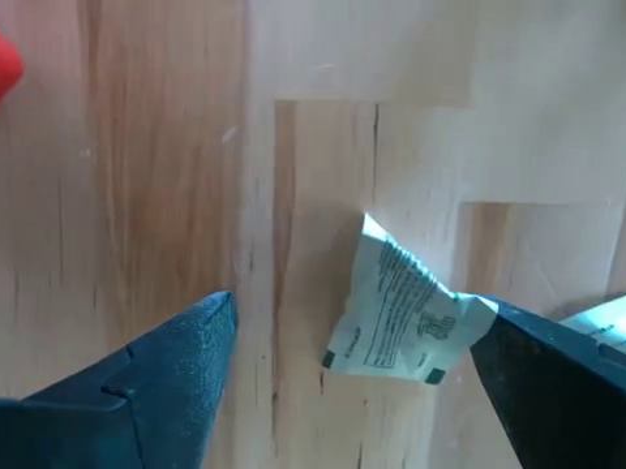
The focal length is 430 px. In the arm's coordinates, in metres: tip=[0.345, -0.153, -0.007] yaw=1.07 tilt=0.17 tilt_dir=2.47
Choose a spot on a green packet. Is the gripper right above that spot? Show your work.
Green packet: at (410, 326)
Going straight down, the gripper lands at: (356, 307)
Offset right in the picture: about 0.013 m
Offset up in the picture: about -0.002 m
Picture right, in the arm's axes = (cos(yaw), sin(yaw)) = (cos(1.07), sin(1.07)) = (0.480, 0.877)
Picture up, in the arm's axes = (-sin(yaw), cos(yaw)) = (-0.877, 0.480)
Move = offset right * picture right + offset up * picture up = 0.013 * (0.480, 0.877) + (-0.002) * (-0.877, 0.480) = (0.008, 0.010) m
New position = tip + move = (0.345, -0.153) + (0.008, 0.010) = (0.353, -0.143) m
Distance to move = sqrt(0.008^2 + 0.010^2) = 0.013 m
Lined up (within 0.02 m)? 0.013 < 0.02, so yes
